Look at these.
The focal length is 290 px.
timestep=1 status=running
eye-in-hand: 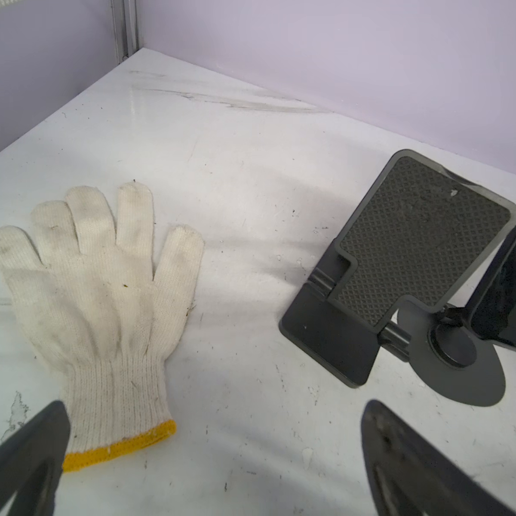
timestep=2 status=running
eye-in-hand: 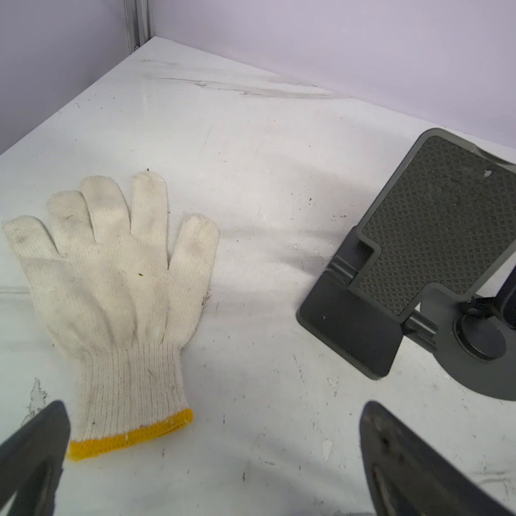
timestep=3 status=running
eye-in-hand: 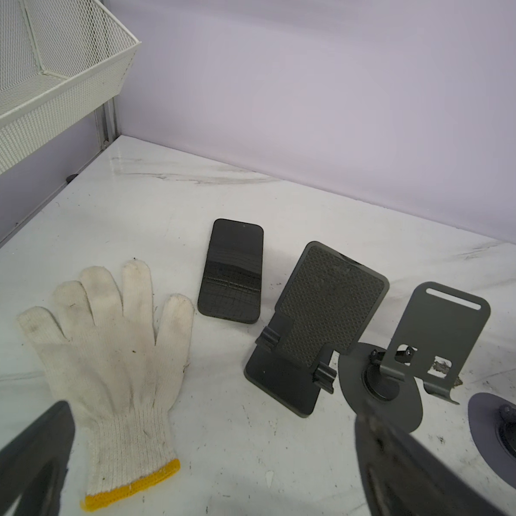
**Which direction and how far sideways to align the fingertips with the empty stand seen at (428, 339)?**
Best guess: 18 centimetres to the right.

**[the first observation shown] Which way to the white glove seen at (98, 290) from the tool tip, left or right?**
I'd say left.

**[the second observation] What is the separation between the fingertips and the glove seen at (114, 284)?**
Distance is 14 centimetres.

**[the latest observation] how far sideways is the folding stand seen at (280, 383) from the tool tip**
For the folding stand seen at (280, 383): 6 centimetres to the right.

